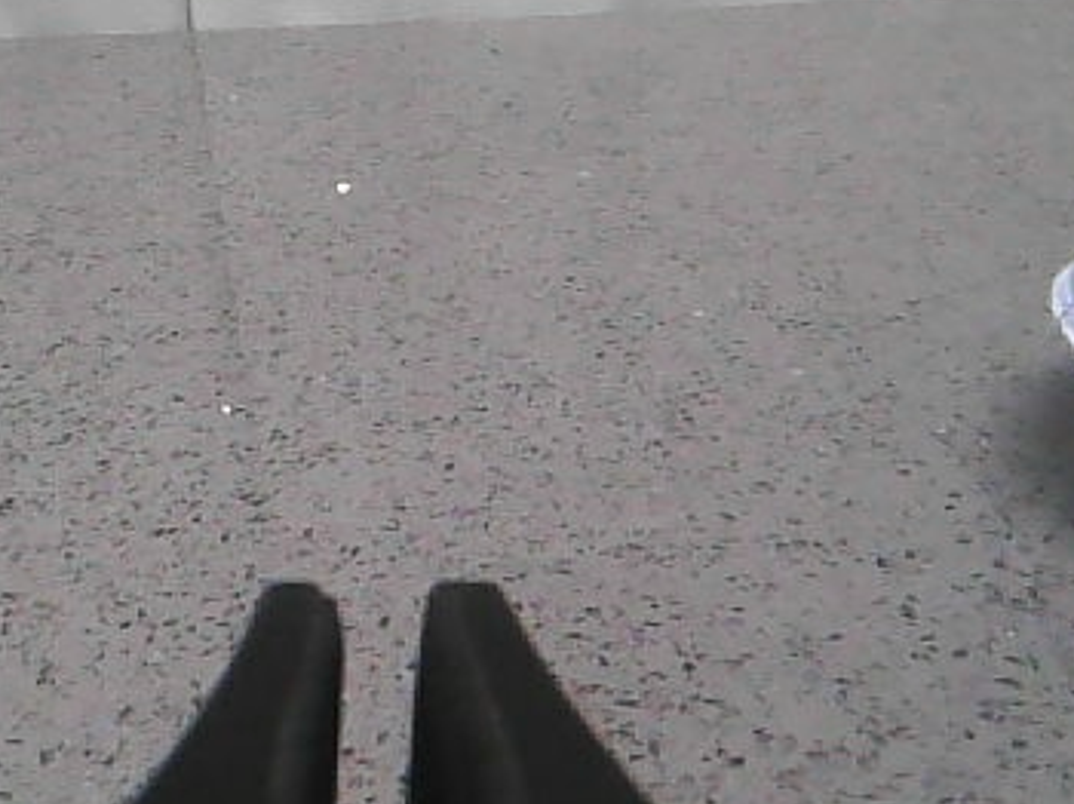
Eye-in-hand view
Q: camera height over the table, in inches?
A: It's 6.4 in up.
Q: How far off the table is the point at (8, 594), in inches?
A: It's 0.0 in up.
